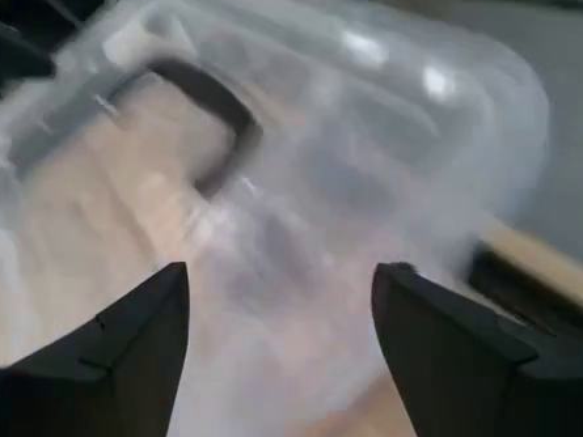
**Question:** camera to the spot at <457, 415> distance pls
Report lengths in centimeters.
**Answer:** I'd estimate 7.5 cm.

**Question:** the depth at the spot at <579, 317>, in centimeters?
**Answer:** It's about 22.3 cm away.

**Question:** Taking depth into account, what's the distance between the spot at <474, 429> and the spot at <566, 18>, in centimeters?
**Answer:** Around 162.0 cm.

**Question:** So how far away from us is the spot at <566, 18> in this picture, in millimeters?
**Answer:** 1347 mm or so.

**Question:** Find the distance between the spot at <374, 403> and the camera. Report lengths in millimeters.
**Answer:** 240 mm.

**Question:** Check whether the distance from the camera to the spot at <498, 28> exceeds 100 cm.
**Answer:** Yes

